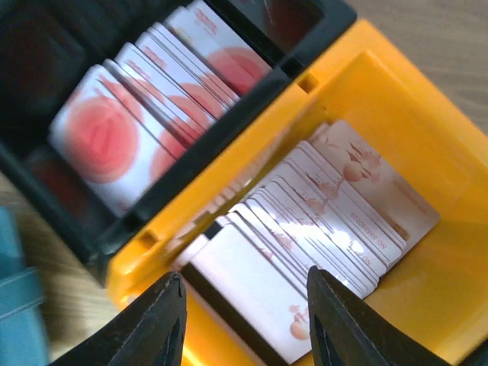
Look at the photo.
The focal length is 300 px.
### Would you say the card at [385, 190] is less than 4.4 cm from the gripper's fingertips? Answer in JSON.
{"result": false}

